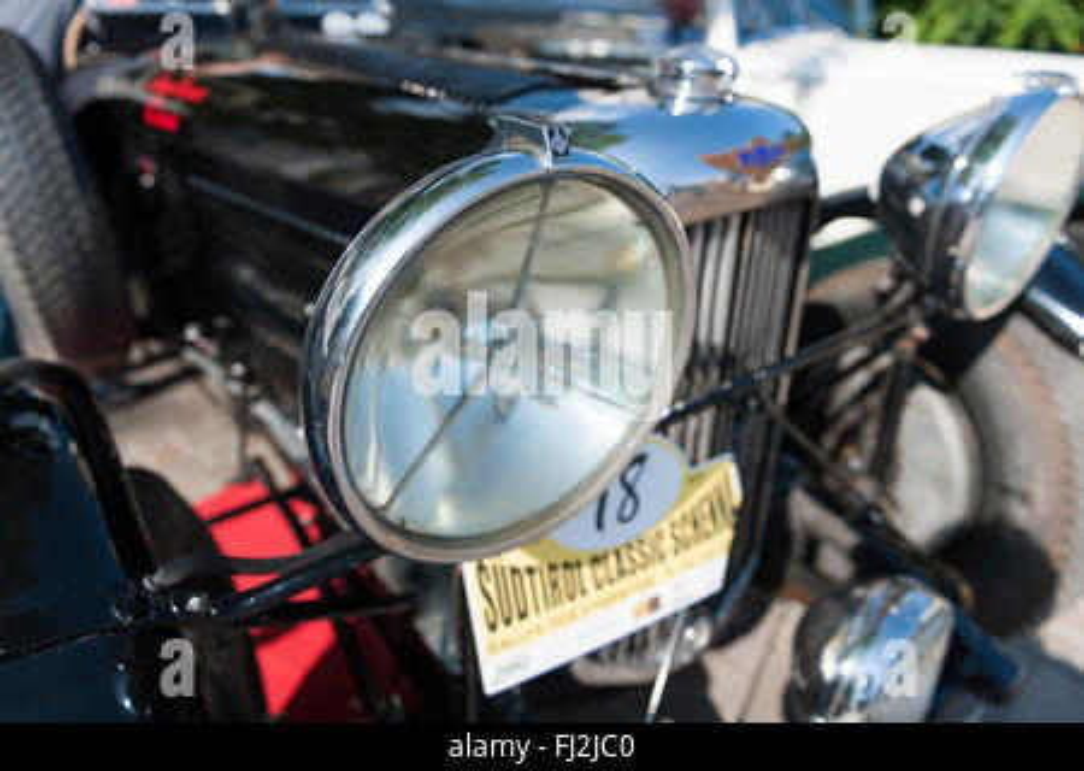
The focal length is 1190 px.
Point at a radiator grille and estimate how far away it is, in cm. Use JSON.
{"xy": [721, 355], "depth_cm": 106.1}
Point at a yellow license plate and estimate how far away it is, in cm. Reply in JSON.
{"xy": [605, 567], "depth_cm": 99.9}
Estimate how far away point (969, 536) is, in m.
1.347
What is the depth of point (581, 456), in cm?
88.2
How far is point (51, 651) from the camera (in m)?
0.786
